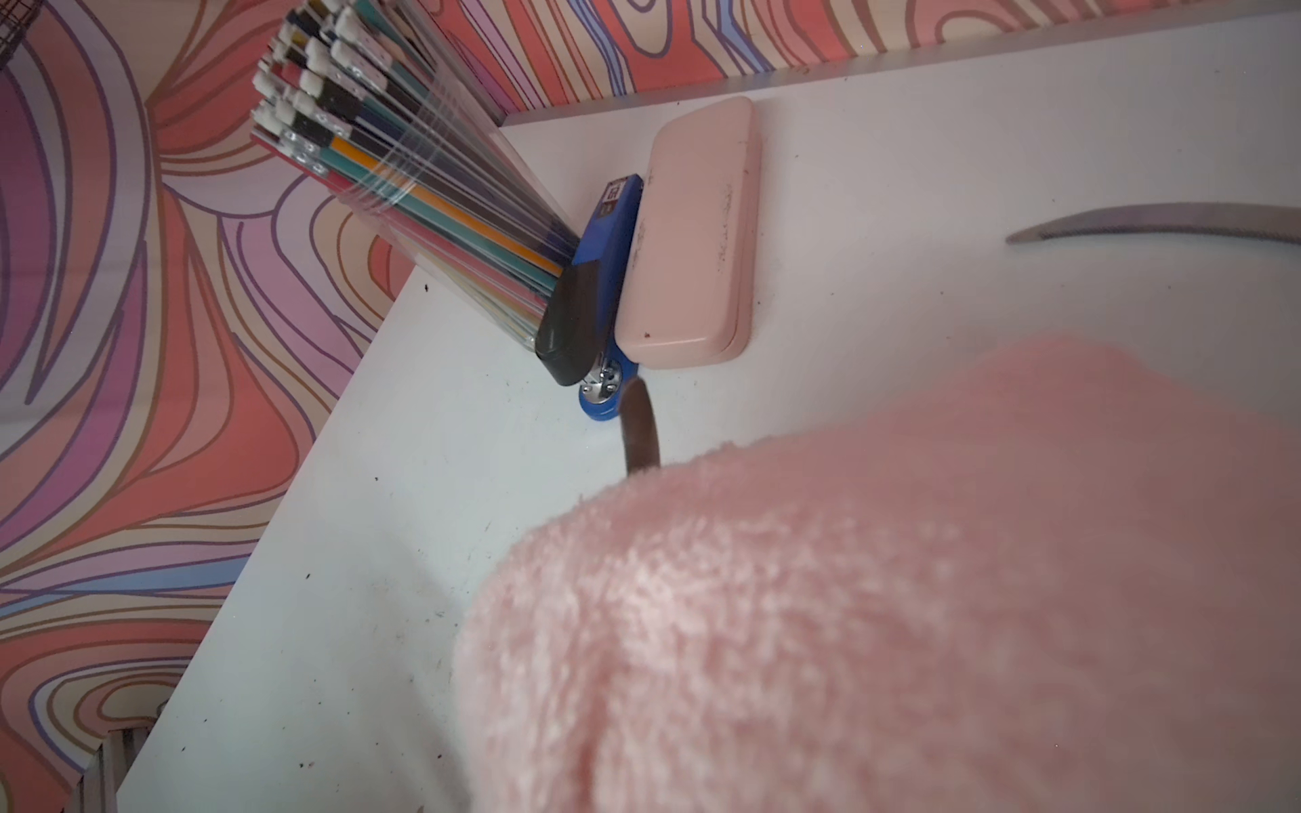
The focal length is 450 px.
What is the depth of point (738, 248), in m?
0.245
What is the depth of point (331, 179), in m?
0.213
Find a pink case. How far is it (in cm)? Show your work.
Position in the image: (698, 232)
Edge pixels: (636, 229), (757, 237)
Size in pixels = sqrt((757 - 636)^2 + (237 - 229)^2) = 121 px
Real size ≈ 7.1 cm
Distance = focal length * real size / size in pixels = 450 * 7.1 / 121 = 26.4 cm
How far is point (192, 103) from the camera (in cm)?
38.6
